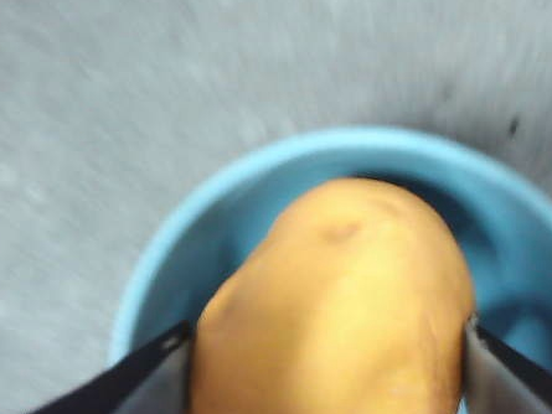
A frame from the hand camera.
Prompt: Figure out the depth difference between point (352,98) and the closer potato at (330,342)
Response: 9.0 cm

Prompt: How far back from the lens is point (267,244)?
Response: 12.5 cm

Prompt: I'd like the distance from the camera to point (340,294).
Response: 10.6 cm

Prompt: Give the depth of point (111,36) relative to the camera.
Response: 21.3 cm

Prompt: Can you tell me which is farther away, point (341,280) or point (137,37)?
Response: point (137,37)

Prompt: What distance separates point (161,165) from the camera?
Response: 20.5 cm

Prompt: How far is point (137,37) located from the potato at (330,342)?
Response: 15.2 cm

